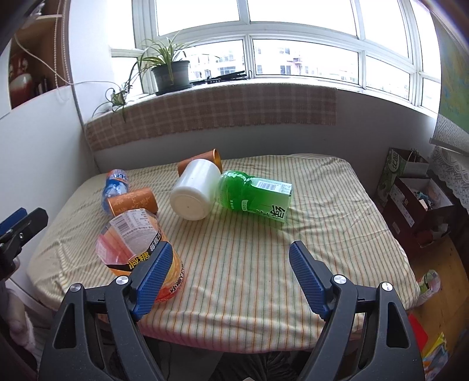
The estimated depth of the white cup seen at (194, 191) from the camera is 26.8 cm.
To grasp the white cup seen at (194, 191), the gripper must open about 6.8 cm.
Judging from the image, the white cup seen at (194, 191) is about 11.3 cm long.
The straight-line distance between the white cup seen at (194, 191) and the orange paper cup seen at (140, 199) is 10.6 cm.
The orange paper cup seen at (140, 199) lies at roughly 29.0 cm from the camera.
